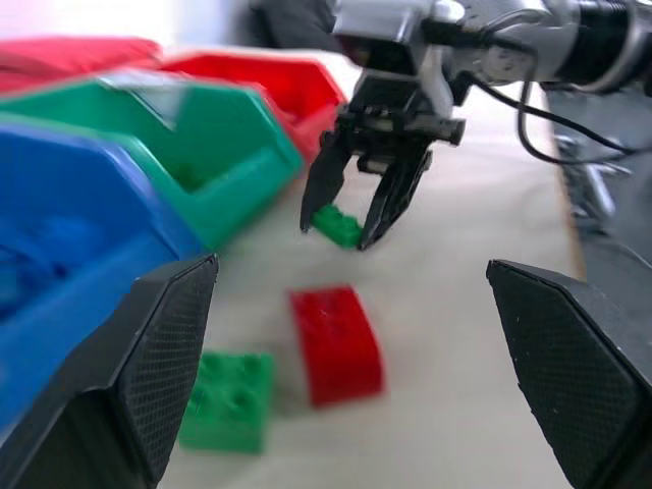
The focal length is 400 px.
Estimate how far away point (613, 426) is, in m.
0.060
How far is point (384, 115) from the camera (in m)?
0.237
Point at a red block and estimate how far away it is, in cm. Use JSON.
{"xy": [340, 350], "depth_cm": 16.2}
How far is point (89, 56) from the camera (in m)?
0.493
